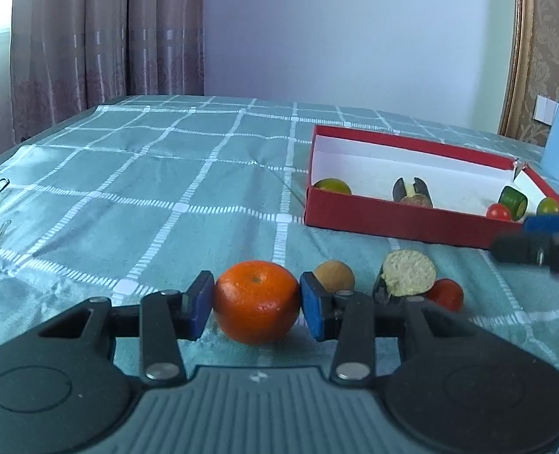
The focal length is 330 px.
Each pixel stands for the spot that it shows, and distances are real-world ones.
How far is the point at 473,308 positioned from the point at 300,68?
1.163 metres

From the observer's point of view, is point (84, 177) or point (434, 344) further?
point (84, 177)

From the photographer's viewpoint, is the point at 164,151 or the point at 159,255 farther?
the point at 164,151

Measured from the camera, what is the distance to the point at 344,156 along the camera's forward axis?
1.292 feet

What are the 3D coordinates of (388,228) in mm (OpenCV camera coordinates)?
(87, 2, 250)

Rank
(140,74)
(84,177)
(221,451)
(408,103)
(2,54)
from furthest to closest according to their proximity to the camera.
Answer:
(408,103) → (140,74) → (2,54) → (84,177) → (221,451)

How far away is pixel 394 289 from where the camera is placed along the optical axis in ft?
0.564

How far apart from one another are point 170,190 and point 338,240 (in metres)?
0.161

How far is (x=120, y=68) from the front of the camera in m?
0.814

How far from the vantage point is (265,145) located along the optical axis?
41.2cm

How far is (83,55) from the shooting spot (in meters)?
0.688

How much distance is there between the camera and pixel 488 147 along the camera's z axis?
0.546 m

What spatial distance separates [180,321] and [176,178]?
24.0cm

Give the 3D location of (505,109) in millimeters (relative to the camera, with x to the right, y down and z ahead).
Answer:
(783, -378, 861)

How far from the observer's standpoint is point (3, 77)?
0.489 m

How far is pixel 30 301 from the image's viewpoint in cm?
15.1

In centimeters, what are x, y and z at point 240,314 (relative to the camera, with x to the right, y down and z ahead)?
(-1.6, 3.7, 13.4)

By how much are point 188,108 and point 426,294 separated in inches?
19.85

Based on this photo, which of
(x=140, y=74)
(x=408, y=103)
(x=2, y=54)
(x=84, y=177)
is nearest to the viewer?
(x=84, y=177)

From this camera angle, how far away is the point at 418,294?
0.552 feet

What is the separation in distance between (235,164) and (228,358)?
242 millimetres

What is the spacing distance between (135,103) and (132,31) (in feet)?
1.526

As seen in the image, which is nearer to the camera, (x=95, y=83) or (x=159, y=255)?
(x=159, y=255)
